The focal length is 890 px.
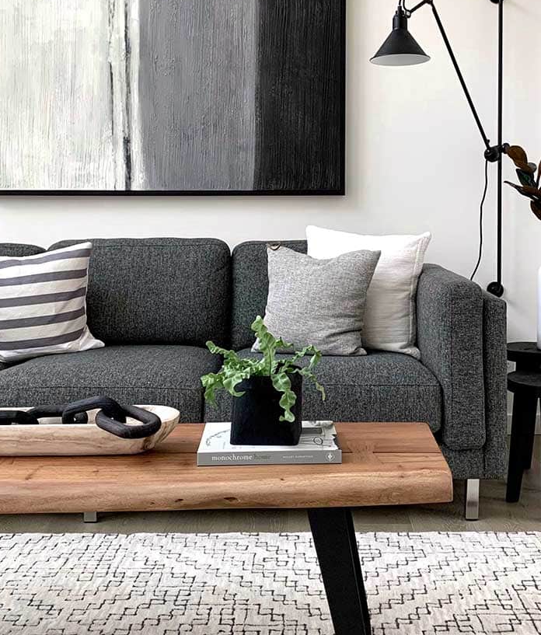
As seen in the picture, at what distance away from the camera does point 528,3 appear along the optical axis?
12.0 feet

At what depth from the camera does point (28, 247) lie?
3.38m

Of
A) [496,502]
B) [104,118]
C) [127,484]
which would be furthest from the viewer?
[104,118]

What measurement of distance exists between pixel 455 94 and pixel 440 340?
1401mm

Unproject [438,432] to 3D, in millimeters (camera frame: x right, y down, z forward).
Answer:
(502, 345, 2668)

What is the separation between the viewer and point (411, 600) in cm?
205

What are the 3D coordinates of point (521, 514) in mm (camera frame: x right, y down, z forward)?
(775, 609, 2743)

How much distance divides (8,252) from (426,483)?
226cm

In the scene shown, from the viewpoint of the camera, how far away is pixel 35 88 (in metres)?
3.57

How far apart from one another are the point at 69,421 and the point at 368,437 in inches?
23.6

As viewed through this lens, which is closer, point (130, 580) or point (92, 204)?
point (130, 580)

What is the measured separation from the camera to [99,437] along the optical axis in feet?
5.36

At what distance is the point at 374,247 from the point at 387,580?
4.37ft

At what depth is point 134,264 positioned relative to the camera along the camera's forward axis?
10.9 ft

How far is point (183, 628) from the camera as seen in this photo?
190cm

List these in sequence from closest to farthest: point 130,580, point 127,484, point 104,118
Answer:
point 127,484 < point 130,580 < point 104,118

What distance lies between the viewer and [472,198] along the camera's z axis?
12.1ft

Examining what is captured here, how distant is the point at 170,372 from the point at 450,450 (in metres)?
0.88

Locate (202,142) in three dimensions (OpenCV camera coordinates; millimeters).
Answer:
(-274, -705, 3593)

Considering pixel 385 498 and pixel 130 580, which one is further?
pixel 130 580

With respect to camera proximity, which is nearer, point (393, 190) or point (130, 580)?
point (130, 580)

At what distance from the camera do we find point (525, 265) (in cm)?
371

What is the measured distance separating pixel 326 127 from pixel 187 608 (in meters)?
2.18
